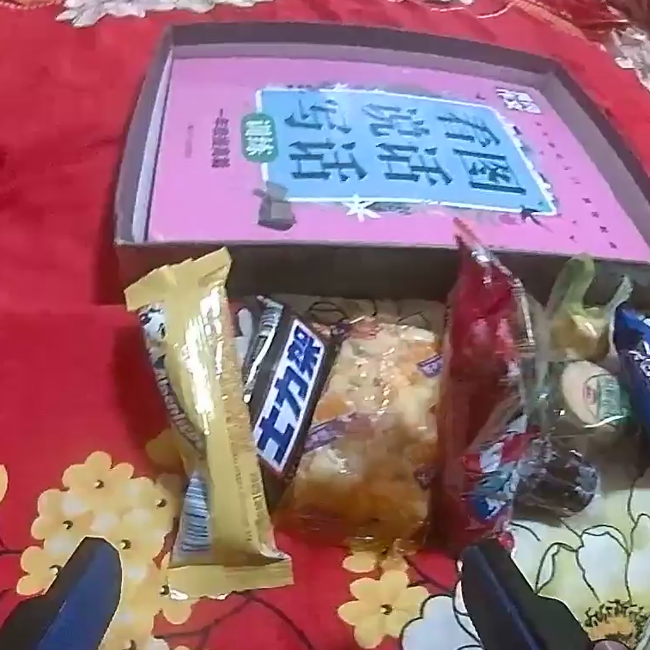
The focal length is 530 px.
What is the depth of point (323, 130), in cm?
28.4
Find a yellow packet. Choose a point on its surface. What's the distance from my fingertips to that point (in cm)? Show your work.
Where the fingertips would meet: pixel (294, 543), depth ≈ 13.1 cm
Yellow packet: pixel (222, 547), depth ≈ 16.0 cm
Forward = object depth - fingertip depth = 16.0 - 13.1 = 2.9 cm
Right of the fingertips ≈ -2.2 cm
Down from the fingertips ≈ 0.9 cm
Straight-line distance = sqrt(forward^2 + right^2 + down^2) = sqrt(2.9^2 + (-2.2)^2 + 0.9^2) = 3.7 cm
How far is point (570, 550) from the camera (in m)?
0.182
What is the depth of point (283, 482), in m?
0.186
